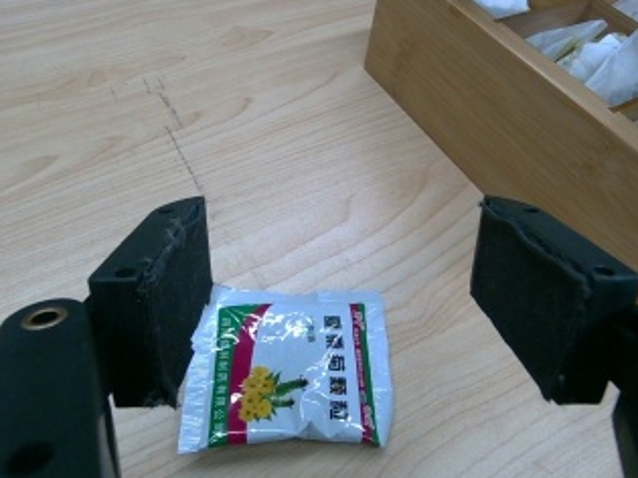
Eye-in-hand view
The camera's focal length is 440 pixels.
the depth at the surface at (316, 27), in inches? Approximately 12.7 inches.
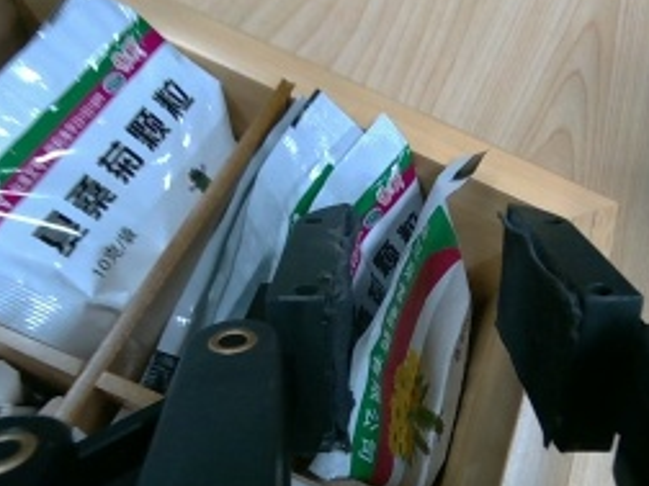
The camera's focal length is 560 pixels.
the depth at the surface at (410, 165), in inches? Approximately 4.6 inches.
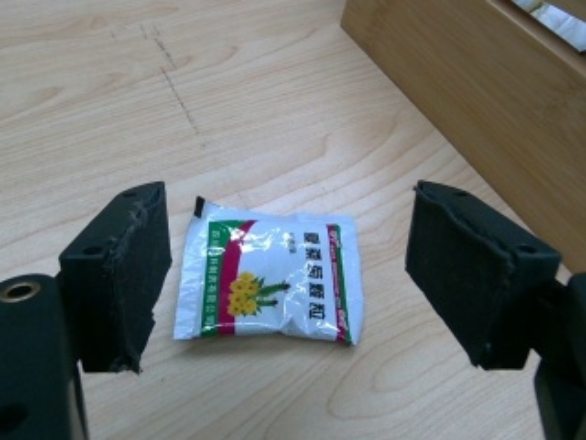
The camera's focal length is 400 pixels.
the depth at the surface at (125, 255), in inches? Approximately 3.0 inches.
